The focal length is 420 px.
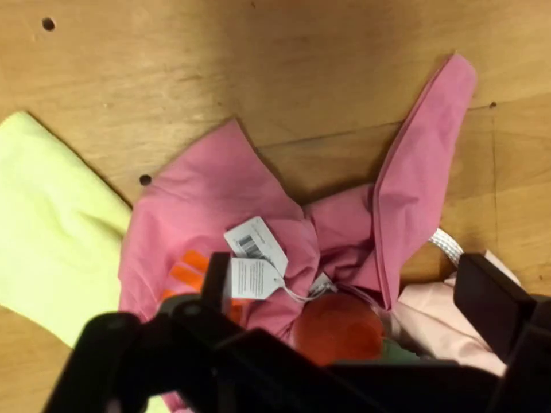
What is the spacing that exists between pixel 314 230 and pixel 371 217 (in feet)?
0.15

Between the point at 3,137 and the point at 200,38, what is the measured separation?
161 mm

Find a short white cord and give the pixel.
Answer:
(446, 245)

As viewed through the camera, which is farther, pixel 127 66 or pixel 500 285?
pixel 127 66

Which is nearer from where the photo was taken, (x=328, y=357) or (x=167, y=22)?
(x=328, y=357)

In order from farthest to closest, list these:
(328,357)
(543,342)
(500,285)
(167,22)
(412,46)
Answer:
(412,46) → (167,22) → (328,357) → (500,285) → (543,342)

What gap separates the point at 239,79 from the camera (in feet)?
1.07

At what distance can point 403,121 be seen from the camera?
34.6 centimetres

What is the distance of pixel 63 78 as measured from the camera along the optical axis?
0.31 metres

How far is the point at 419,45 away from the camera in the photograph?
1.089ft

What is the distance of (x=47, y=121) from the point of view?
32.0 centimetres

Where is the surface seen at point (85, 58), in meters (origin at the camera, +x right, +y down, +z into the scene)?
(-0.142, -0.110, 0.312)

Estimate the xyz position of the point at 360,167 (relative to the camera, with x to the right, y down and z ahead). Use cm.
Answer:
(7.0, -3.2, 35.1)

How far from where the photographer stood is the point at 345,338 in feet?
0.96

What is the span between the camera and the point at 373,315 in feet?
1.05

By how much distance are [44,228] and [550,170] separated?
0.42m

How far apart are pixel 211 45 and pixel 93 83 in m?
0.09

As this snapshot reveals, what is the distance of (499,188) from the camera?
366 mm
